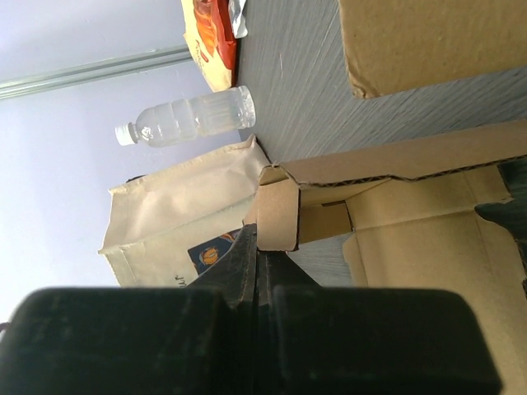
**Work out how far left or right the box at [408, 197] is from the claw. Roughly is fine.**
About 3 in right, I think.

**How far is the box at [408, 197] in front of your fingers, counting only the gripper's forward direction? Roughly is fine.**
About 1 in, forward only.

